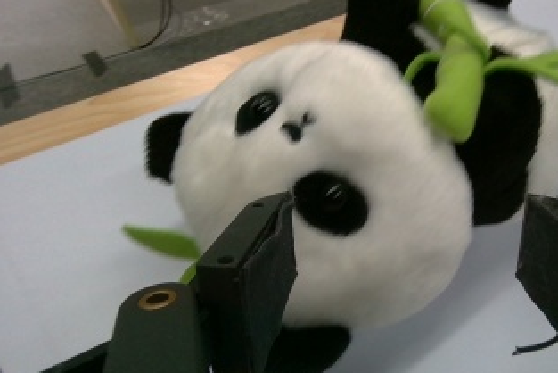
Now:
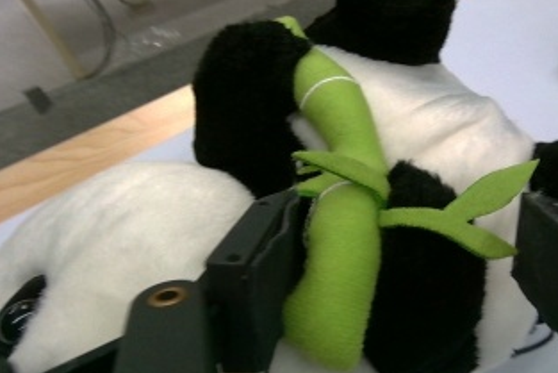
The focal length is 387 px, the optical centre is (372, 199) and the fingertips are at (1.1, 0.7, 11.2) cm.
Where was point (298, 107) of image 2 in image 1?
[420, 16]
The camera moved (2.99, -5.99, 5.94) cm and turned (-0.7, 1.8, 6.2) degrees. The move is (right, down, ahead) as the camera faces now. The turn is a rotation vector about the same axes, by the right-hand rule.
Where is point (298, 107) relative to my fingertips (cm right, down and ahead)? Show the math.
In image 1: (420, 16)
Lens distortion: small
Corrected for the turn = (420, 16) rotated by (0.7, -1.8, -6.2) degrees = (388, 7)
Parallax in y = 7 - 107 = -100 px
Pixels from centre = 7 - 199 = -192 px
Depth = (focal length * move down - pixels from centre * move ahead) / parallax = (387 * (-5.99) - (-192) * 5.94) / (-100) = (-2318.13 - (-1140.48)) / (-100) = -1177.65 / (-100) = 11.8 cm
Right of the camera = (x - centre x) * depth / focal length = (298 - 372) * 11.8 / 387 = -2.3 cm
Down from the camera = (y - centre y) * depth / focal length = (107 - 199) * 11.8 / 387 = -2.8 cm
Offset = (right, down, depth) - fingertips = (-2.3, -2.8, 11.8) - (1.1, 0.7, 11.2) = (-3.4, -3.5, 0.6) cm
Between the fingers? no
